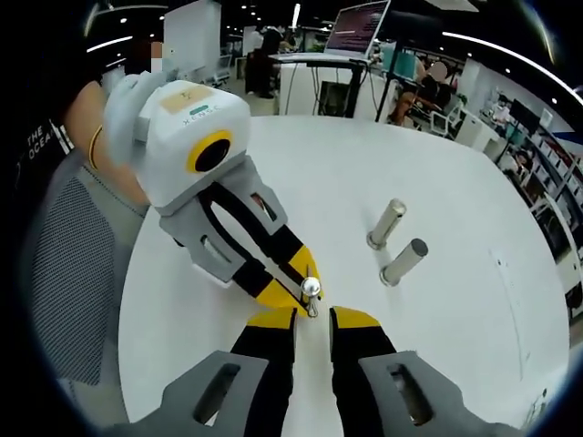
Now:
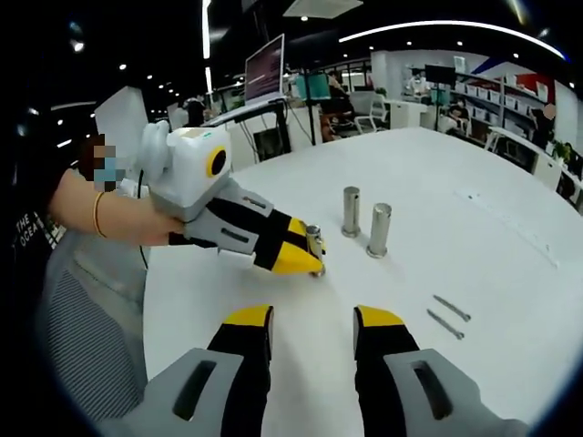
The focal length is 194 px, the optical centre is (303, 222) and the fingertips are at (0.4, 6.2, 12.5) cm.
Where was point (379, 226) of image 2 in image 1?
[407, 259]
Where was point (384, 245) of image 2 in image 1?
[400, 276]
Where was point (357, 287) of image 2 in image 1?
[351, 300]
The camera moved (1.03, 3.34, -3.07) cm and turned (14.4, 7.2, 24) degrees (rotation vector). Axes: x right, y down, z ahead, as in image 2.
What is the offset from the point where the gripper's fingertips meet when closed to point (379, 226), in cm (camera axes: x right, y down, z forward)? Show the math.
Match in image 1: (407, 259)
Lens distortion: large, but it mostly cancels out here
Without the rotation = (407, 259) rotated by (-14.4, -7.2, -24) degrees = (398, 266)
Shift in y = 266 - 226 = 40 px
Pixels from centre = 266 - 222 = 44 px
Depth = (focal length × move down - pixels from centre × move ahead) / shift = (194 × 3.34 - 44 × (-3.07)) / 40 = (647.96 - (-135.08)) / 40 = 783.04 / 40 = 19.6 cm
Right of the camera ≈ 8.1 cm
Down from the camera ≈ 0.5 cm
Offset = (right, down, depth) - fingertips = (8.1, 0.5, 19.6) - (0.4, 6.2, 12.5) = (7.7, -5.7, 7.1) cm
If I closed now, would that point be between the fingertips? no
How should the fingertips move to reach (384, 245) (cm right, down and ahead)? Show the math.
Match in image 1: (400, 276)
Lens distortion: large, but it mostly cancels out here
Without the rotation = (400, 276) rotated by (-14.4, -7.2, -24) degrees = (401, 285)
Shift in y = 285 - 245 = 40 px
Pixels from centre = 285 - 222 = 63 px
Depth = (focal length × move down - pixels from centre × move ahead) / shift = (194 × 3.34 - 63 × (-3.07)) / 40 = (647.96 - (-193.41)) / 40 = 841.37 / 40 = 21.0 cm
Right of the camera ≈ 9.4 cm
Down from the camera ≈ 2.7 cm
Offset = (right, down, depth) - fingertips = (9.4, 2.7, 21.0) - (0.4, 6.2, 12.5) = (9.0, -3.5, 8.5) cm
If I closed now, would that point be between the fingertips? no
